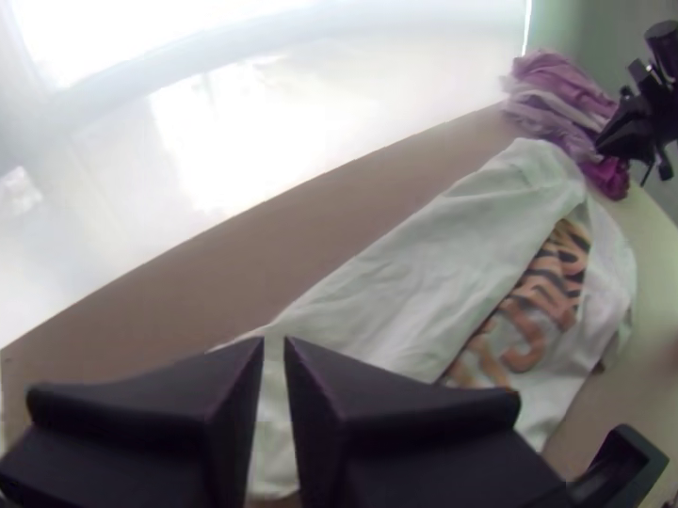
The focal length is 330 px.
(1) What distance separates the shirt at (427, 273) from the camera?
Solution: Estimated at 327 mm.
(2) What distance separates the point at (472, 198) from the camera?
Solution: Estimated at 375 mm.
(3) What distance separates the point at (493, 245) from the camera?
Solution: Estimated at 344 mm.
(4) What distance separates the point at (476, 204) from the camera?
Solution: Estimated at 372 mm.
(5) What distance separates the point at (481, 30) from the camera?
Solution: Estimated at 659 mm.
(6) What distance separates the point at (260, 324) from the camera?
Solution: Estimated at 305 mm.
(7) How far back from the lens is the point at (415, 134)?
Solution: It's about 529 mm away.
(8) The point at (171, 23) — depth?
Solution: Maybe 300 mm.
